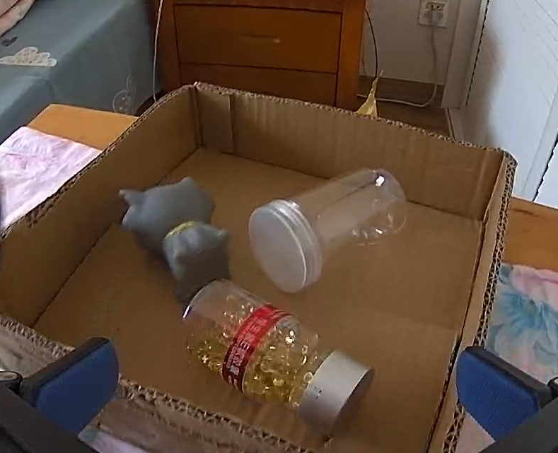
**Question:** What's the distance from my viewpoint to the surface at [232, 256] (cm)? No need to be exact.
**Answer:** Approx. 34 cm.

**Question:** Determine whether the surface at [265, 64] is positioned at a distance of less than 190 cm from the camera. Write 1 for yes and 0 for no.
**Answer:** 1

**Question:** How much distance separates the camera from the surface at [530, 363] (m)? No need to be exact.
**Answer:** Approx. 0.29 m.

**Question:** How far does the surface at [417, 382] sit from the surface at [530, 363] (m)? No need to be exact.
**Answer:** Approx. 0.08 m.

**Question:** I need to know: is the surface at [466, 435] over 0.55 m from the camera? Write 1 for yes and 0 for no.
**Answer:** 0

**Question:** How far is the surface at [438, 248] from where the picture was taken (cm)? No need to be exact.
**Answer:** Approx. 35 cm.

